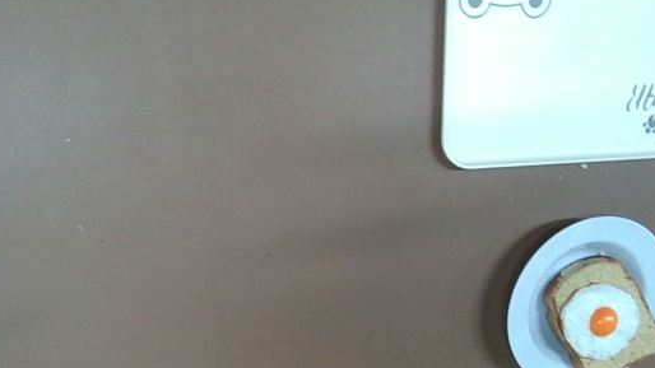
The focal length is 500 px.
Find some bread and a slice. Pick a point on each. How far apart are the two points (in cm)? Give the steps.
Bread: pixel (595, 270), depth: about 57.8 cm
Slice: pixel (598, 353), depth: about 58.3 cm
Gap in the image plane: about 9.9 cm
Depth gap = 58.3 - 57.8 = 0.5 cm
Straight-line distance = sqrt(gap in the image plane^2 + depth gap^2) = sqrt(9.9^2 + 0.5^2) = 9.9 cm
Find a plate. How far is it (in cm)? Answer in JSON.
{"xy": [621, 238], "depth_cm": 56.8}
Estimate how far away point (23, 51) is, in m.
0.443
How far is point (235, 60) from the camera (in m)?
0.478
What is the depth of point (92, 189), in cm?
48.3
